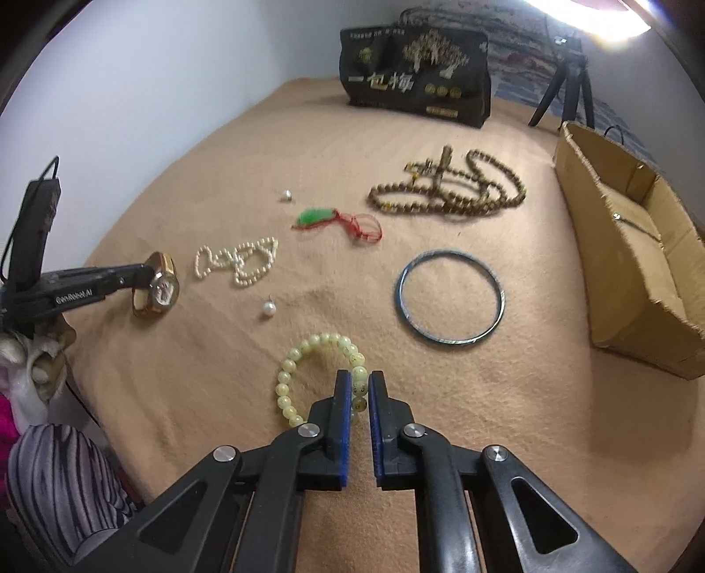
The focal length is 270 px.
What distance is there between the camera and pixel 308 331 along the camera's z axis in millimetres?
168

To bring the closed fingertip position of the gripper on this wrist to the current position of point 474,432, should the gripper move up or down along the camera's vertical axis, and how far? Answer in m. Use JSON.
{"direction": "down", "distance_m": 0.030}

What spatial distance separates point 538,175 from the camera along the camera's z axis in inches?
8.78

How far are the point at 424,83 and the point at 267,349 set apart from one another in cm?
39.3

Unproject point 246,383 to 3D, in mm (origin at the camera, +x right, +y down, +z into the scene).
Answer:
(-68, 49, 157)

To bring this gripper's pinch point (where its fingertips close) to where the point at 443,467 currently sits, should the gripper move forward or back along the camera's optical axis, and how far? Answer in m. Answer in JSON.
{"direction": "back", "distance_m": 0.071}

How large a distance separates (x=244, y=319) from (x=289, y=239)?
75 millimetres

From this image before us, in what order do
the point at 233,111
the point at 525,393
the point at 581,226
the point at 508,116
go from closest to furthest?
the point at 525,393 < the point at 581,226 < the point at 508,116 < the point at 233,111

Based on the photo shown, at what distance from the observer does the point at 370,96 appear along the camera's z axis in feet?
1.113

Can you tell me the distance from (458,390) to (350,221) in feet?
0.481

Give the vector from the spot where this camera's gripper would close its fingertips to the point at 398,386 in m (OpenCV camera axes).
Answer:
(0.023, 0.007, 0.014)

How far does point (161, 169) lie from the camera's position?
14.60 inches

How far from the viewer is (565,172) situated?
187 millimetres

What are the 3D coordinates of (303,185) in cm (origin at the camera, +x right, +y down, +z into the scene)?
(-5.1, -12.0, 24.9)

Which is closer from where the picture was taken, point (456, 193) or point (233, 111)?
point (456, 193)

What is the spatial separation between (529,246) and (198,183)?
1.305ft

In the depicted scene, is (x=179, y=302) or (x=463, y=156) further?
(x=463, y=156)

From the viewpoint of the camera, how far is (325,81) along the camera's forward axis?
0.480m

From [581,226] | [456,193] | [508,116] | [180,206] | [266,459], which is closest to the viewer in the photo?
[266,459]

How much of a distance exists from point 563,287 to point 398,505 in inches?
7.03

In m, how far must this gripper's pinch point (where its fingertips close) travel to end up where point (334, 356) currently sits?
0.031

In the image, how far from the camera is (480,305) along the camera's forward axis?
15.8cm

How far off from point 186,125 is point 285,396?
54.7cm

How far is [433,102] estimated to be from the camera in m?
0.294

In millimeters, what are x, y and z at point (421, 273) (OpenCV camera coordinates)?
(45, -22, 176)

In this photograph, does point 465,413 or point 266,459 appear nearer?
point 266,459

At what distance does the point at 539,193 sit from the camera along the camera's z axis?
8.12 inches
